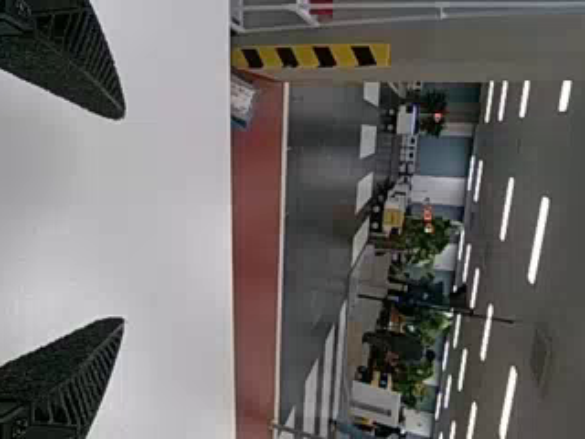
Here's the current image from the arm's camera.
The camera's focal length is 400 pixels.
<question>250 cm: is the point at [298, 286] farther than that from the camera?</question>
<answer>yes</answer>
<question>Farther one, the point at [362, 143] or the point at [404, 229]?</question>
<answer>the point at [404, 229]</answer>
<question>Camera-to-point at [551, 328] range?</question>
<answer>491 cm</answer>
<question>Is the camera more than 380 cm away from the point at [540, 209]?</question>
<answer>yes</answer>
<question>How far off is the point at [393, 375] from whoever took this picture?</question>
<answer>822 cm</answer>
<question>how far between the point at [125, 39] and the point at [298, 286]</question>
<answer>353 cm</answer>
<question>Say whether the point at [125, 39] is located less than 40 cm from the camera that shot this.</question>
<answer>yes</answer>
